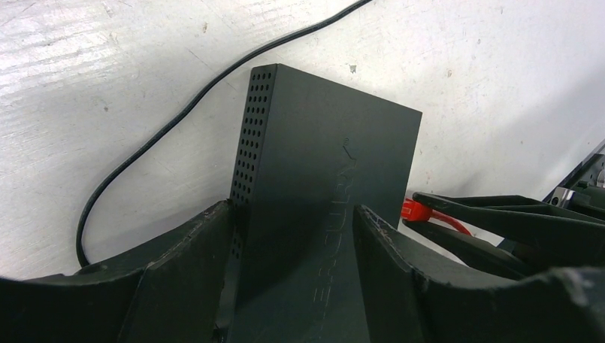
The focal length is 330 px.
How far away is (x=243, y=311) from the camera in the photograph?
0.145 m

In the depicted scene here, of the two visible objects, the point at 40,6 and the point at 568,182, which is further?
the point at 568,182

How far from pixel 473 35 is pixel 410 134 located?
120mm

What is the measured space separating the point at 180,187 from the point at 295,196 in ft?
0.169

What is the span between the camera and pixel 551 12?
12.01 inches

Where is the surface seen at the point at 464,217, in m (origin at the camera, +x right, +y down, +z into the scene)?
(0.098, 0.028, 0.197)

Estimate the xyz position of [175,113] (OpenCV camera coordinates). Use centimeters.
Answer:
(-5.4, -2.4, 13.8)

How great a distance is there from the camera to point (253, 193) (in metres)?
0.138

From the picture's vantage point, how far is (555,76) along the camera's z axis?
33.6 cm

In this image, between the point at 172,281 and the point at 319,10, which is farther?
the point at 319,10

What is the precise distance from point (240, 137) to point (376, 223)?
0.076 m

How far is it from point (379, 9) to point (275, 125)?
0.108 meters

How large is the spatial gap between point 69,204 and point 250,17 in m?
0.108

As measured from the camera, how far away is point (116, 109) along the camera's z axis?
126mm

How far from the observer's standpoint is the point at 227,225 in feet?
0.456

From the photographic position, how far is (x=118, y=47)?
123mm

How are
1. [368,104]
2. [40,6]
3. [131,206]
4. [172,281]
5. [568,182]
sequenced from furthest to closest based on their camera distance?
1. [568,182]
2. [368,104]
3. [131,206]
4. [40,6]
5. [172,281]

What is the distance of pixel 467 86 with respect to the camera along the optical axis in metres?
0.253

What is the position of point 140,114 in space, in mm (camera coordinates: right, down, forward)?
(-66, -23, 131)

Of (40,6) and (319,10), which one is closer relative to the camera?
(40,6)

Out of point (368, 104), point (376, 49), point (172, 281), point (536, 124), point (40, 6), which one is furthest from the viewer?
point (536, 124)

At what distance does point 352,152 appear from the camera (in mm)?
164
